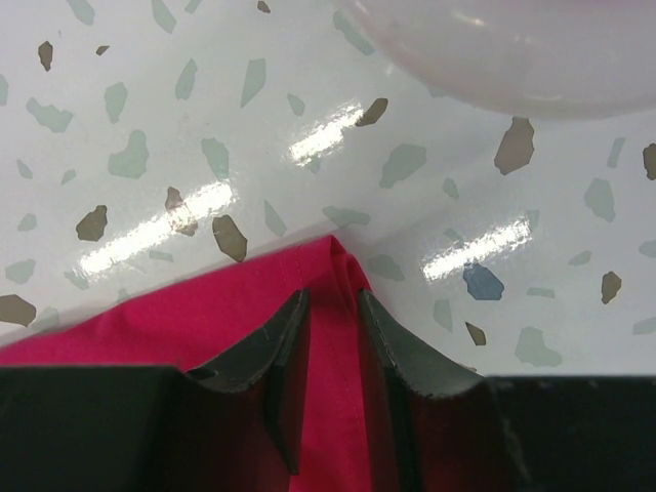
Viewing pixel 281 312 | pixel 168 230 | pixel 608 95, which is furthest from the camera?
pixel 168 230

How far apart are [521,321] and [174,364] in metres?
0.147

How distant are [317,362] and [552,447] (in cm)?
14.5

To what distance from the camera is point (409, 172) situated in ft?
0.502

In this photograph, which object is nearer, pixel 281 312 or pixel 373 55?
pixel 281 312

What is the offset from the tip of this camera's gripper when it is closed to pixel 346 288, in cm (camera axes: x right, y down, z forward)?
(0.6, -0.4, 0.9)

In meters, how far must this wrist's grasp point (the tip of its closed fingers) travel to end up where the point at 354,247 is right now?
0.025

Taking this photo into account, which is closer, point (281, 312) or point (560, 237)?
point (281, 312)

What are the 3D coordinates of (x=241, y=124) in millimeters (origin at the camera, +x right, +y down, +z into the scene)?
(-37, -49, 155)

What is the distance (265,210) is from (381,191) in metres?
0.047

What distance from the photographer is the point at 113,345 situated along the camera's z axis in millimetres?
171

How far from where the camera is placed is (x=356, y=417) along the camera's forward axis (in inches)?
6.78

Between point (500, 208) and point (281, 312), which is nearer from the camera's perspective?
point (281, 312)

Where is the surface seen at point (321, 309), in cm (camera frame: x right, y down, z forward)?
(-0.6, 2.3, 16.2)

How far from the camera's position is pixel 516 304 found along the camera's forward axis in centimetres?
16.2

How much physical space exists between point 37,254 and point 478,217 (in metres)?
0.189

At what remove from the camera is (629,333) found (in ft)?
0.525

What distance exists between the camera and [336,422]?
0.172 meters

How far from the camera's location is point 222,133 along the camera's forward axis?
0.156 meters

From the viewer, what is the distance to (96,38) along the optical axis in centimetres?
15.2

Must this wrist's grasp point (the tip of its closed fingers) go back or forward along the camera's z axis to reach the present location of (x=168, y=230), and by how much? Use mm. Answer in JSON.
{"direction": "forward", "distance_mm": 19}

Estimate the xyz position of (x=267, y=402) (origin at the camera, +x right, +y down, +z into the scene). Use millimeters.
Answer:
(-12, 26, 69)

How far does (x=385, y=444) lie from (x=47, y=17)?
0.620ft

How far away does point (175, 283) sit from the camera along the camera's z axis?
174mm

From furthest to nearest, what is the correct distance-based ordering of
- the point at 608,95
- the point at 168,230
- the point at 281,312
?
1. the point at 168,230
2. the point at 608,95
3. the point at 281,312

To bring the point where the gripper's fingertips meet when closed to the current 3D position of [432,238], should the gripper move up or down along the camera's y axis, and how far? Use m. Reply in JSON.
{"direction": "up", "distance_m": 0.023}

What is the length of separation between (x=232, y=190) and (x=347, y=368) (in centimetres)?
8.7
